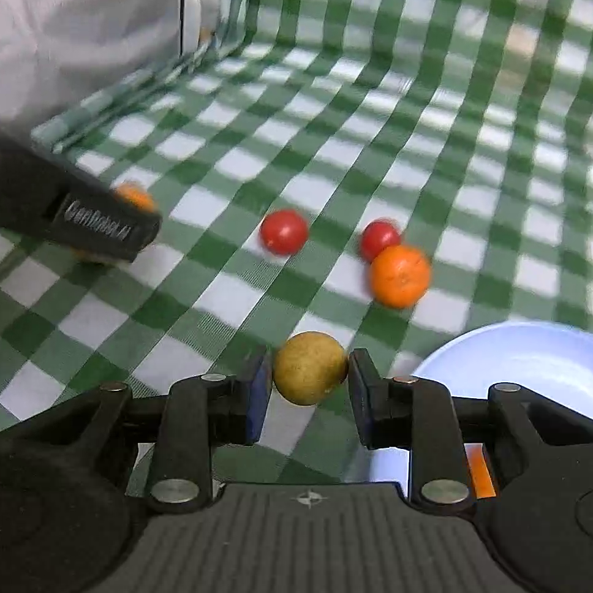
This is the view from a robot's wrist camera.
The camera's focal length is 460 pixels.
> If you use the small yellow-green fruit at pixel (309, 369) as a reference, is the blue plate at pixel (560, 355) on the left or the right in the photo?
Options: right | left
right
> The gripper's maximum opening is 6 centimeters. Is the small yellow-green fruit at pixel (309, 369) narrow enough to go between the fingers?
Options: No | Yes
Yes
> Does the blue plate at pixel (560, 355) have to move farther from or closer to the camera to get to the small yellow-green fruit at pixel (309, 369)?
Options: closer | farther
closer
